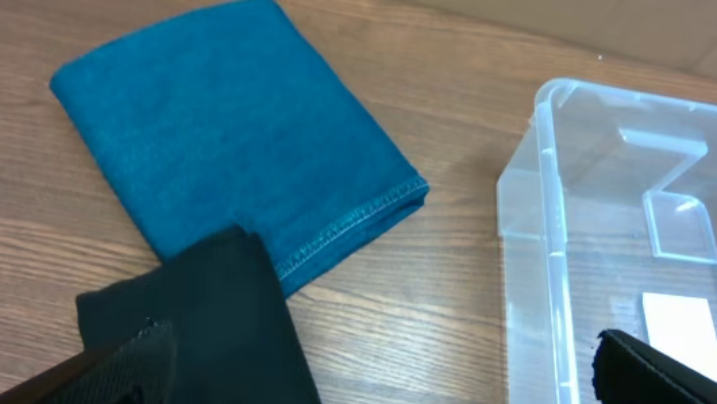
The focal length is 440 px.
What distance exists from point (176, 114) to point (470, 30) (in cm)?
37.1

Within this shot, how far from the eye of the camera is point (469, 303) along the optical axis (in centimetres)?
40.5

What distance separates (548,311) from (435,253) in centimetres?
13.4

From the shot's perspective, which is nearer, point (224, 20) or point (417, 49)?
point (224, 20)

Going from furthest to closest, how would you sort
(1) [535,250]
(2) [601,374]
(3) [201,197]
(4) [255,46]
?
(4) [255,46] → (3) [201,197] → (1) [535,250] → (2) [601,374]

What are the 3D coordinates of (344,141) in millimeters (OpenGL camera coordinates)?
(-12, 55, -396)

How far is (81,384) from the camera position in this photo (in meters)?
0.07

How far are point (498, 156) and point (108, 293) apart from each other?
382 mm

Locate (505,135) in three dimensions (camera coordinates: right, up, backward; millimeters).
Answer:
(167, 75, -487)

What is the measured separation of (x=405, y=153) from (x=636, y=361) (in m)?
0.40

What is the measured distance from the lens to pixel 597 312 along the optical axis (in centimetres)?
41.1

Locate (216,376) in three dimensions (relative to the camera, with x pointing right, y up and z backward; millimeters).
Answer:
(-93, -115, -297)

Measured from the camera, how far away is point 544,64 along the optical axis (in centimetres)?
53.9

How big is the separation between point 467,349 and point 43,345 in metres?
0.34

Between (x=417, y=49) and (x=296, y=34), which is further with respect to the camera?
(x=417, y=49)

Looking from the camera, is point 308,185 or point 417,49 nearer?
point 308,185

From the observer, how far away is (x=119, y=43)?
405 mm

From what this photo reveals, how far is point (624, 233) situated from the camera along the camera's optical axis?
44.9 cm

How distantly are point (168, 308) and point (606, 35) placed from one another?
1.922 feet

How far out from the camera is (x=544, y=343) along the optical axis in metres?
0.32

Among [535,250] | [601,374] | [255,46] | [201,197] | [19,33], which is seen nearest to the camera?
[601,374]

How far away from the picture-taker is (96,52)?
1.312 ft

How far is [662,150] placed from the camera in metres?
0.38
